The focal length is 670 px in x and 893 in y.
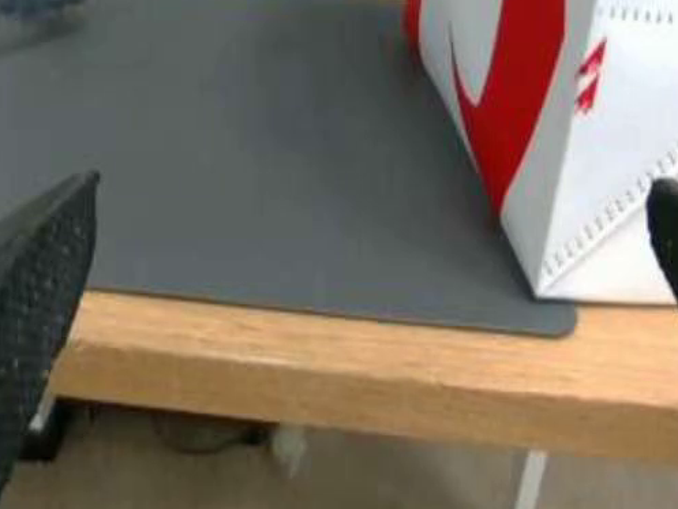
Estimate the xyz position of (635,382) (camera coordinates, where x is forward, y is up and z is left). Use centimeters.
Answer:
(25.5, -3.5, -11.0)

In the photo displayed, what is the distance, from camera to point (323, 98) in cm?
43.0

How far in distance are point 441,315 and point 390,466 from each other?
1.043 metres

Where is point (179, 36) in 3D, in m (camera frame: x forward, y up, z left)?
(0.493, 0.125, 0.123)

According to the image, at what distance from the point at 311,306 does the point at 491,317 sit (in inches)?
2.88

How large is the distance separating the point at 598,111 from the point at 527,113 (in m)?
0.037

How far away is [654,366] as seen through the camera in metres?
0.264

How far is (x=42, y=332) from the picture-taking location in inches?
3.93

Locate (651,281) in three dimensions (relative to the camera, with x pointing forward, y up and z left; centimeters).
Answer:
(28.5, -0.8, -13.1)

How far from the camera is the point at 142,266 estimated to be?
0.279 m

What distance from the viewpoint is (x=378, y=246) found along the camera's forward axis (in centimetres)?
30.8

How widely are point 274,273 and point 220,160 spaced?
0.091m

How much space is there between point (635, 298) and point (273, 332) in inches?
6.05

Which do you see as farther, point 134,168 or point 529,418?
point 134,168

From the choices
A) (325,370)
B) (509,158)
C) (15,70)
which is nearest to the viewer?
(325,370)

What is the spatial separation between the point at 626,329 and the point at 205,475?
3.404ft

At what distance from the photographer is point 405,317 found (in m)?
0.271

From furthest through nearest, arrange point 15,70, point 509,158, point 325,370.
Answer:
point 15,70 → point 509,158 → point 325,370

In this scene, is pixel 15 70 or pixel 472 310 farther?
pixel 15 70

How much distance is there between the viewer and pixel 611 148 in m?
0.258

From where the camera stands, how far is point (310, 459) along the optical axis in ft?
4.150

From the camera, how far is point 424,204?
0.338m

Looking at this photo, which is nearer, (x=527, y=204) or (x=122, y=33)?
(x=527, y=204)
